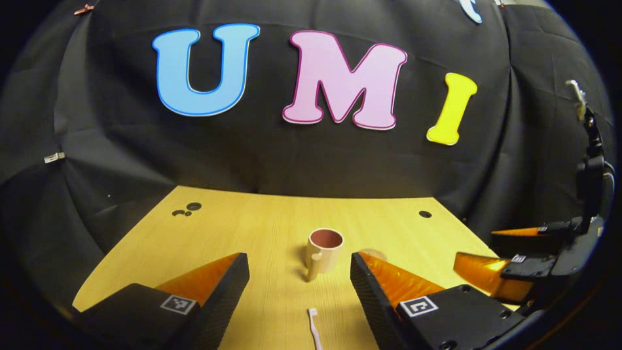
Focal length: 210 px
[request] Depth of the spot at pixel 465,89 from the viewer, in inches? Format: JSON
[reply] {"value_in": 21.8}
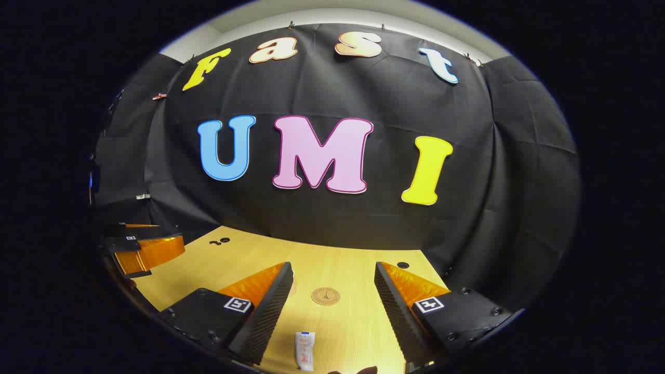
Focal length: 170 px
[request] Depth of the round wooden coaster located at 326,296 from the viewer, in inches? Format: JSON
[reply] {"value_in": 16.4}
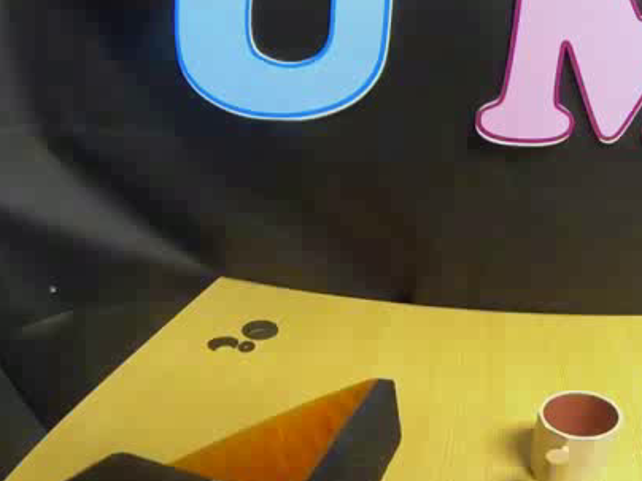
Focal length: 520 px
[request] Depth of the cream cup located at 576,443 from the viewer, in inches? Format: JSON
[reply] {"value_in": 14.6}
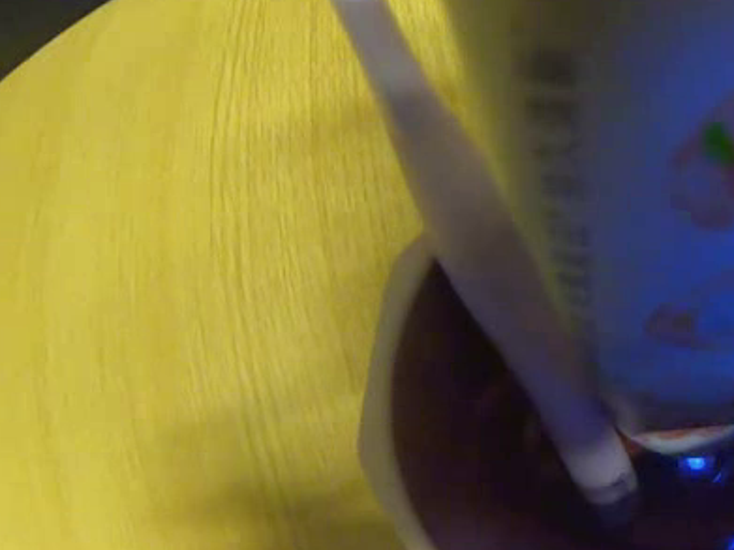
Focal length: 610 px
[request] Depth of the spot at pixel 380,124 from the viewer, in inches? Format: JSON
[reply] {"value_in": 7.9}
